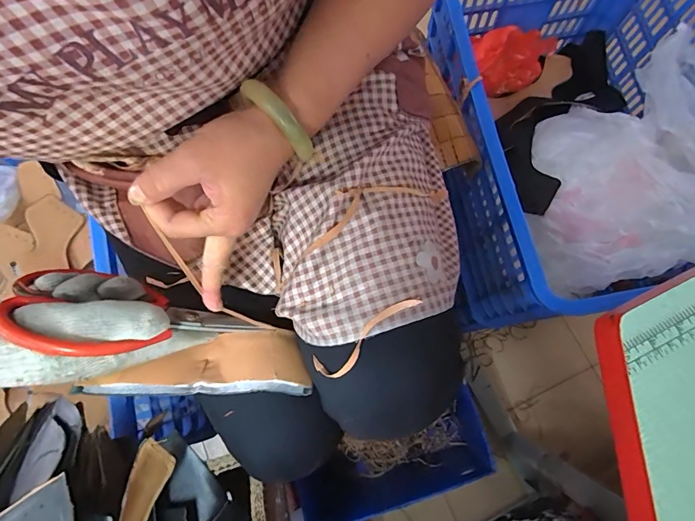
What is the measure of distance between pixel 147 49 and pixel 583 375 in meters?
1.149

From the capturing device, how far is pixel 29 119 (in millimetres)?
217

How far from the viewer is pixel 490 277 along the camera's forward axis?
617 millimetres

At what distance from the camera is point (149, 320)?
10.73 inches

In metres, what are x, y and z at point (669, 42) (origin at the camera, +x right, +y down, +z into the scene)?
(0.529, -0.358, 0.600)

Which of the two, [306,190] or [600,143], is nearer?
[306,190]

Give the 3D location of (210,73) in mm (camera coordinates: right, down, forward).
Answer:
(-84, -115, 242)

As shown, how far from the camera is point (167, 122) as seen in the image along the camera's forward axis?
0.267 m

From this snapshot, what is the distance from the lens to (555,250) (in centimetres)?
60.9

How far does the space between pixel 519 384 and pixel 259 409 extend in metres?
0.847

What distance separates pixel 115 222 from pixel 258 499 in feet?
0.994

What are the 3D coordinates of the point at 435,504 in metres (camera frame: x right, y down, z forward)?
(0.215, 0.596, 0.912)

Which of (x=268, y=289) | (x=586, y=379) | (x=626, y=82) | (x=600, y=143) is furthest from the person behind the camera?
(x=586, y=379)

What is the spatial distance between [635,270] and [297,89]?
1.763 feet

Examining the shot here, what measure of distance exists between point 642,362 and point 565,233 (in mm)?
342

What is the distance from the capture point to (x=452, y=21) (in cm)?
54.4

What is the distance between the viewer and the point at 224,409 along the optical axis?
0.350m

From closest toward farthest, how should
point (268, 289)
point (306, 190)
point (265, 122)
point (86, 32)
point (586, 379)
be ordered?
point (86, 32)
point (265, 122)
point (306, 190)
point (268, 289)
point (586, 379)

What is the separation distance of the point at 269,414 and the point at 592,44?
36.96 inches

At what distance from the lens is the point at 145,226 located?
36.7cm

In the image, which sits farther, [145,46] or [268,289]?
[268,289]

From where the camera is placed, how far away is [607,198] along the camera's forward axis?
0.562m

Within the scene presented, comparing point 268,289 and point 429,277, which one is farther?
point 268,289
